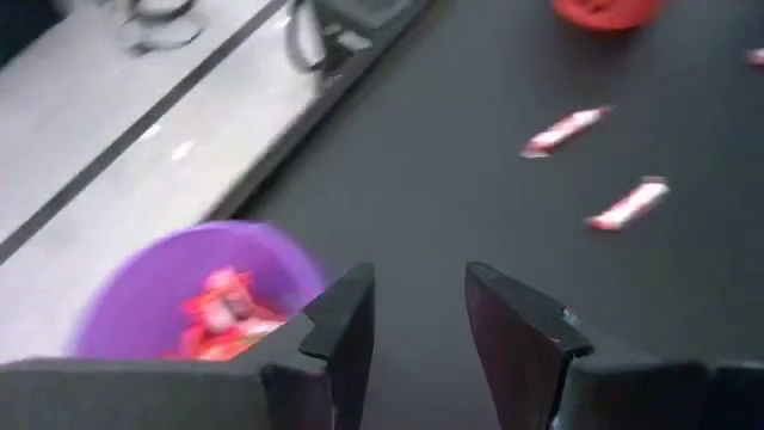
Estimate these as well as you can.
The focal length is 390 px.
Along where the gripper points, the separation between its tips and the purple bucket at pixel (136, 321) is 0.11 meters.
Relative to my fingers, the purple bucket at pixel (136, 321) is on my left.
